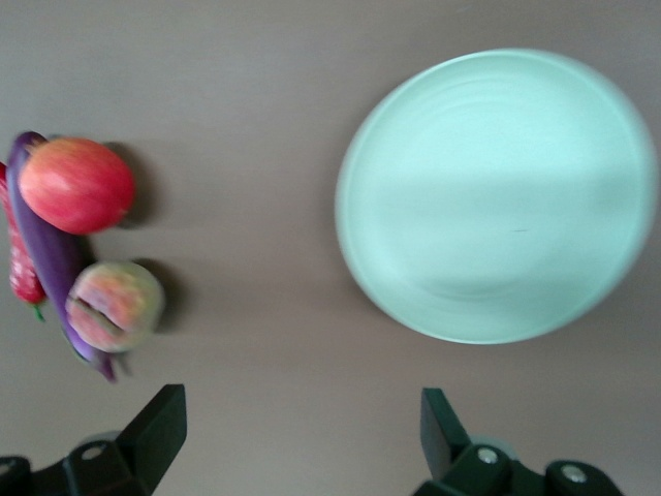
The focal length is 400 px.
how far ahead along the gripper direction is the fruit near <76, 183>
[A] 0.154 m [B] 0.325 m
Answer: [A] 0.154 m
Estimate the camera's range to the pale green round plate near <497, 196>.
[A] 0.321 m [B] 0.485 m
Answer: [A] 0.321 m
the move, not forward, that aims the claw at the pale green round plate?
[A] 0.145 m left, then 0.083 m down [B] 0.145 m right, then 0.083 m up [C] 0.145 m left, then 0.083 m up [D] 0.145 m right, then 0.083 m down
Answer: [B] 0.145 m right, then 0.083 m up
